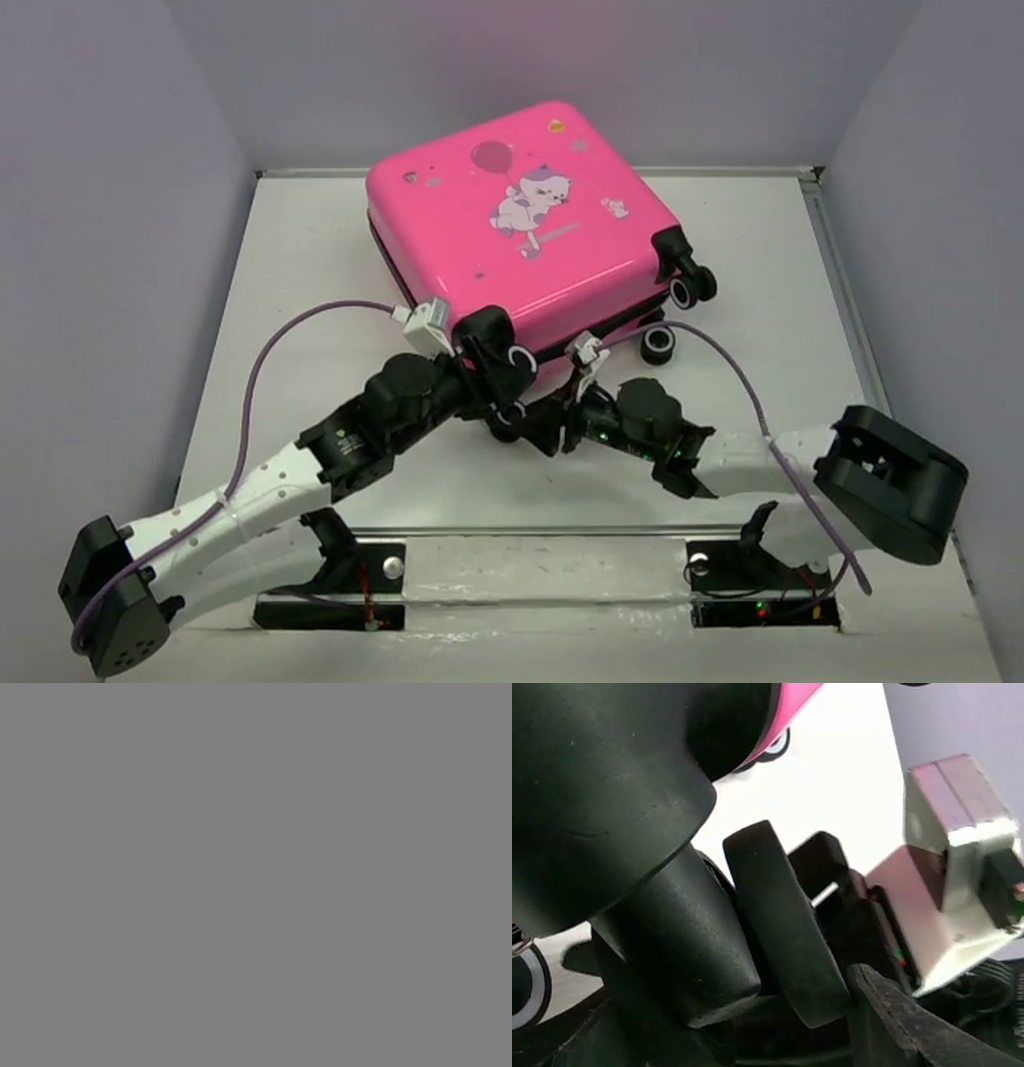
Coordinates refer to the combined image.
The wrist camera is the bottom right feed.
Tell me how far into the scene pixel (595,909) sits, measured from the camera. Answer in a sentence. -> It's about 91 millimetres away.
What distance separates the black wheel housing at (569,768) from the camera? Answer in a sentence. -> It's 79 millimetres away.
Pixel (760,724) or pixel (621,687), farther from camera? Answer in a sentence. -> I'd go with pixel (760,724).
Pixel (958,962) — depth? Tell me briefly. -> About 190 millimetres.
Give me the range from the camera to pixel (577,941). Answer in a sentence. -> It's 313 millimetres away.
